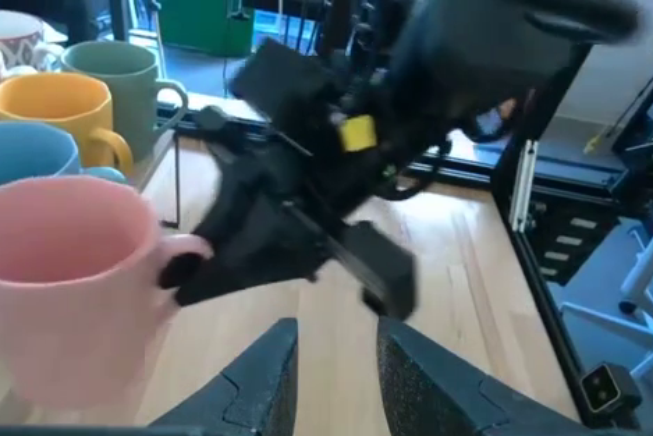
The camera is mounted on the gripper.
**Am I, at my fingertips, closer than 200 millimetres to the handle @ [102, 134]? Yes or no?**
No

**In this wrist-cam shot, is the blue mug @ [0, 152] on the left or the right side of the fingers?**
Left

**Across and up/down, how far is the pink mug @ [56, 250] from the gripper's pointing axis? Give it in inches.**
5.4 inches to the left and 1.0 inches down

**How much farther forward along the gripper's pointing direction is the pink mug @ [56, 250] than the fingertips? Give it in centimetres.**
13.1 centimetres

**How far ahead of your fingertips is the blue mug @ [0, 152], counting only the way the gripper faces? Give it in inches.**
9.1 inches

